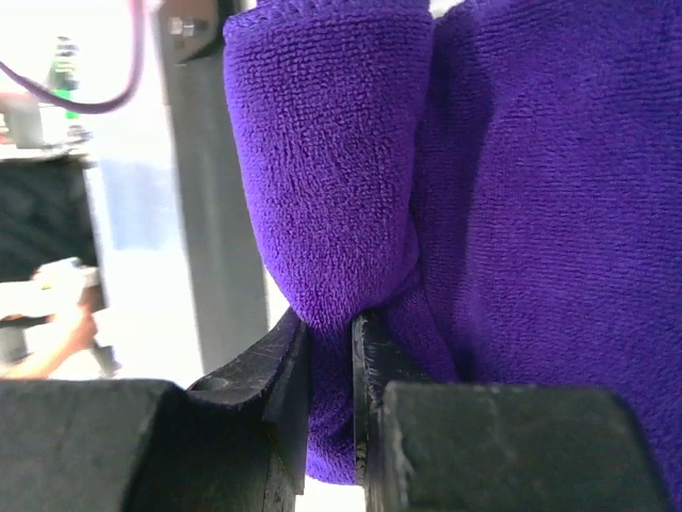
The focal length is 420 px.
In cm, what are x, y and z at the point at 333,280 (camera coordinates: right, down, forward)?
(-0.4, 0.7, 11.3)

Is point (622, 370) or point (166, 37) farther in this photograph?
point (166, 37)

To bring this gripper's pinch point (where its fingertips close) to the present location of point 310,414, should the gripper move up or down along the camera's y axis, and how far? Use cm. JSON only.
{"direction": "down", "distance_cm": 2.8}

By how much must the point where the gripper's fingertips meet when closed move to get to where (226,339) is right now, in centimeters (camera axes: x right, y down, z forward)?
(-8.0, 4.1, 13.9)

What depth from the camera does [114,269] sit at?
1.824ft

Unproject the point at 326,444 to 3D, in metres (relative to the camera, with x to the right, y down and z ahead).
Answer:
(-0.007, 0.057, 0.125)

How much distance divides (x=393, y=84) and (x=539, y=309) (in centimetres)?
6.7

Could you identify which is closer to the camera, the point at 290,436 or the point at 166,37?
the point at 290,436

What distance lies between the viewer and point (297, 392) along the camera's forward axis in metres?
0.089

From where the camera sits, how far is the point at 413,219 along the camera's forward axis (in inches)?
5.02

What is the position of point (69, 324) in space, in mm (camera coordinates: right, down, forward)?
(-523, 132, 775)

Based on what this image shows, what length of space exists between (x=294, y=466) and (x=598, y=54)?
10.8 cm

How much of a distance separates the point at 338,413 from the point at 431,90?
96 millimetres

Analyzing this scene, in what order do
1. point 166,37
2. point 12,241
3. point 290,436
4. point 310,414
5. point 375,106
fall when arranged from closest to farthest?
point 290,436, point 375,106, point 310,414, point 166,37, point 12,241

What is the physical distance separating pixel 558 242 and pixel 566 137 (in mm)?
25

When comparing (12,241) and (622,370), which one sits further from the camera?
(12,241)

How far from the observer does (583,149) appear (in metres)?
0.094

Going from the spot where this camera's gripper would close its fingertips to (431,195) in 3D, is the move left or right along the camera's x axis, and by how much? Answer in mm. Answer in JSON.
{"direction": "right", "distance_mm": 29}

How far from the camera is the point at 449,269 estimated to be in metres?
0.124

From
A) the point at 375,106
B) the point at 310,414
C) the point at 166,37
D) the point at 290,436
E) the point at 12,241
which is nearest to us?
the point at 290,436

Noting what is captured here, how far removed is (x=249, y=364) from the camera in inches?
3.40

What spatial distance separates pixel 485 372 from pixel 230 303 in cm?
19.3

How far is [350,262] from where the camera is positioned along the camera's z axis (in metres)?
0.112

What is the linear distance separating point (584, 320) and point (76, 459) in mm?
104

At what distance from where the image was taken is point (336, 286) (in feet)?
0.372

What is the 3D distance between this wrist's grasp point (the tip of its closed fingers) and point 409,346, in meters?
0.034

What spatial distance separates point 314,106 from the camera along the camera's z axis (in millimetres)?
99
